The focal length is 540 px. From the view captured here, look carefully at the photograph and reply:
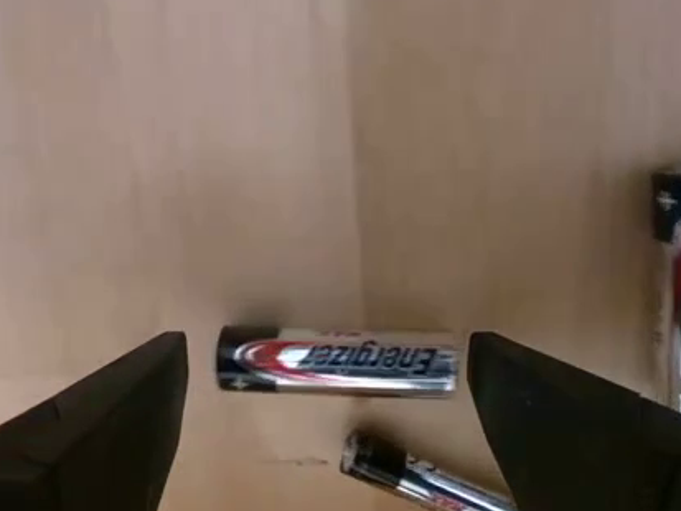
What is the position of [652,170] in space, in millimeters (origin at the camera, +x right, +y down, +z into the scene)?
(56, -15, 102)

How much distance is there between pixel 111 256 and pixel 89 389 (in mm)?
45

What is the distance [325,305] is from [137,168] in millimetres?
47

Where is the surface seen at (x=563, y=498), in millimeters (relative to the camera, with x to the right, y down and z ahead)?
(33, 36, 81)

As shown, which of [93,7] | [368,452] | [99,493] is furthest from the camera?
[368,452]

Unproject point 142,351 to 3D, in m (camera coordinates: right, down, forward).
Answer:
(-0.034, 0.016, 0.088)

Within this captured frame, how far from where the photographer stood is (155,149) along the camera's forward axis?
103 millimetres

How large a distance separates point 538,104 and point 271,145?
1.94 inches

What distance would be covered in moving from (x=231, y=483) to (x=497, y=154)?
94 millimetres

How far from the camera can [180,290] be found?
0.111 m

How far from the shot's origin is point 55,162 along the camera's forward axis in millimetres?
105

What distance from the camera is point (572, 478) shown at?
7.9 centimetres

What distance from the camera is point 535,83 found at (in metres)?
0.098

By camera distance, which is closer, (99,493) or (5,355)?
(99,493)

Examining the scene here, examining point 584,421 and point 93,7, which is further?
point 93,7

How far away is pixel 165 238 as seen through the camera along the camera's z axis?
0.356ft

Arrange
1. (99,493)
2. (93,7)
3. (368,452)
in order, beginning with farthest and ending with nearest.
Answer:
1. (368,452)
2. (93,7)
3. (99,493)

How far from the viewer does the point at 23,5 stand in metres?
0.097

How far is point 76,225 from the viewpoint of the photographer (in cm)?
10.8

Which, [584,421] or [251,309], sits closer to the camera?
[584,421]

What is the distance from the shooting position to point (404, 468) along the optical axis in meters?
0.116

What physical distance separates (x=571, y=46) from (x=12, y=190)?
0.112m

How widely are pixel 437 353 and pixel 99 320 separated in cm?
7.3
